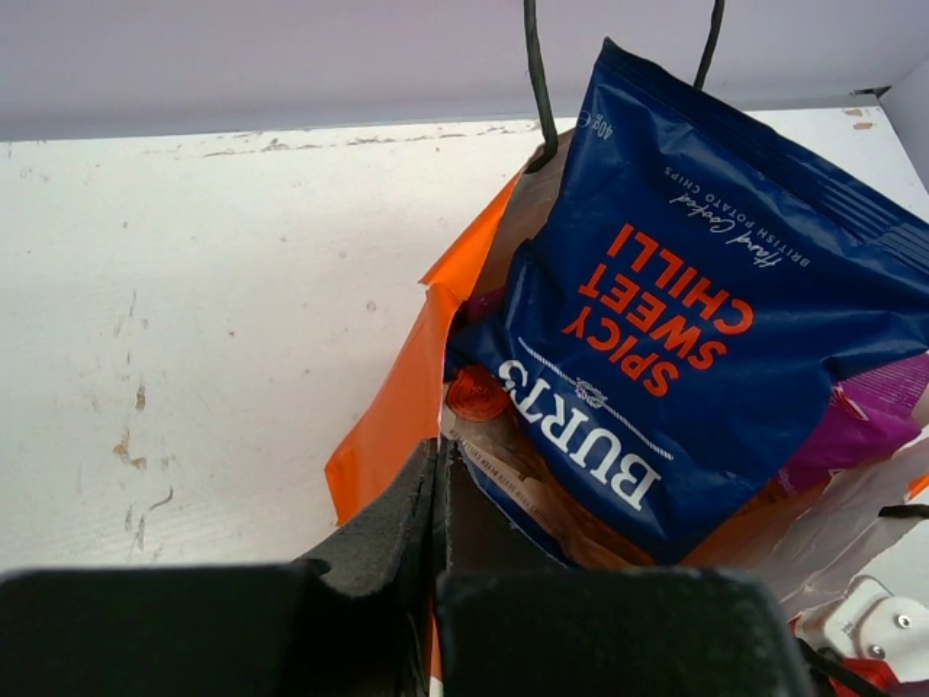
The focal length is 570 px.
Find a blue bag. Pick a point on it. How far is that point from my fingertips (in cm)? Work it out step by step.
Where the fingertips would meet: at (442, 447), depth ≈ 14.8 cm
Blue bag: at (711, 275), depth ≈ 18.5 cm
Forward = object depth - fingertip depth = 18.5 - 14.8 = 3.7 cm
Right of the fingertips ≈ 8.6 cm
Down from the fingertips ≈ -5.0 cm
Straight-line distance = √(forward² + right² + down²) = √(3.7² + 8.6² + (-5.0)²) = 10.6 cm
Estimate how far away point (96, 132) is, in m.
0.41
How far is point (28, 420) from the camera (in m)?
0.34
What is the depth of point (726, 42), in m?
0.52
